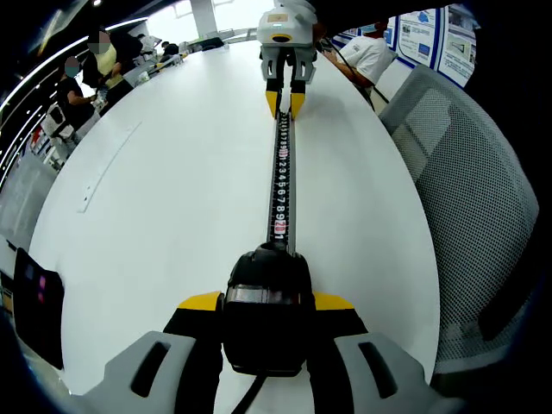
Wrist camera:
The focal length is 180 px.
So how far away from us is the spot at <159, 142> in this picture? Answer in a sentence.
Answer:
The depth at the spot at <159, 142> is 294mm.
How far into the scene is the spot at <268, 56>, counting from the camera? Answer in a sentence.
Answer:
In camera coordinates, the spot at <268, 56> has a depth of 216mm.
The spot at <297, 176> is how far from the camera? Answer in a sentence.
Answer:
The distance from the camera to the spot at <297, 176> comes out to 217mm.
Please compute the straight-line distance between the spot at <207, 75> and the spot at <297, 176>. Answer in a sentence.
Answer:
In the real scene, the spot at <207, 75> and the spot at <297, 176> are separated by 608mm, point to point.
